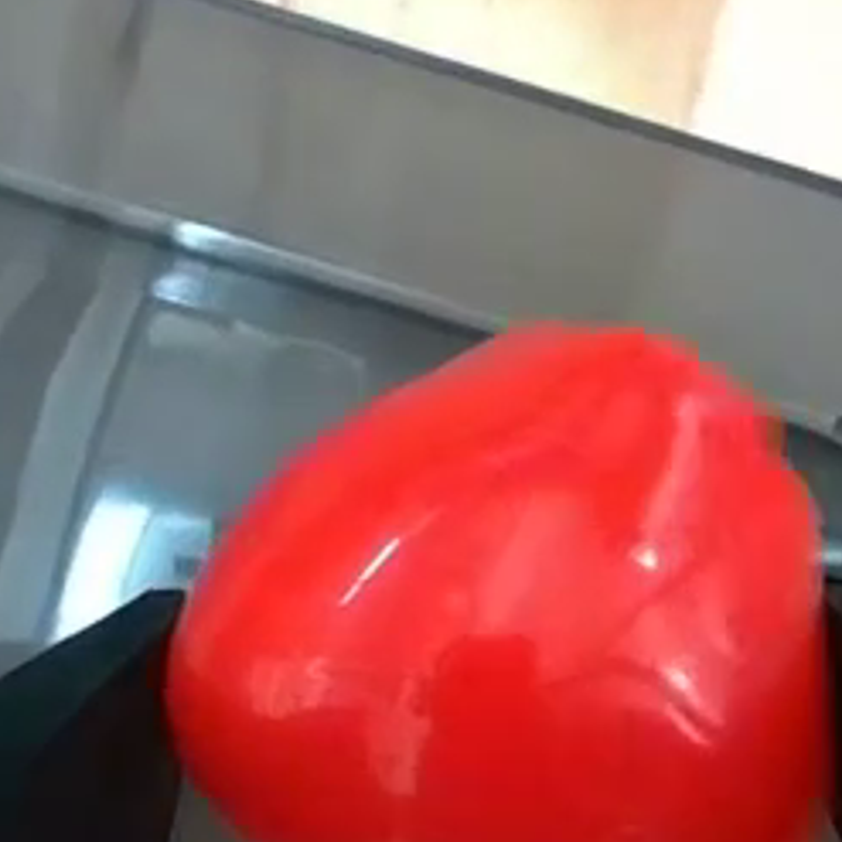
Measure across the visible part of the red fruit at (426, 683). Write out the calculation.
True size ≈ 5.3 cm
Edge pixels: (168, 683), (823, 683)
Size in the image = 823 - 168 = 655 px
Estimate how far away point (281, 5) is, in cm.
15.5
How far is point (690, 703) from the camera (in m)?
0.08
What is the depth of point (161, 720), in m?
0.09
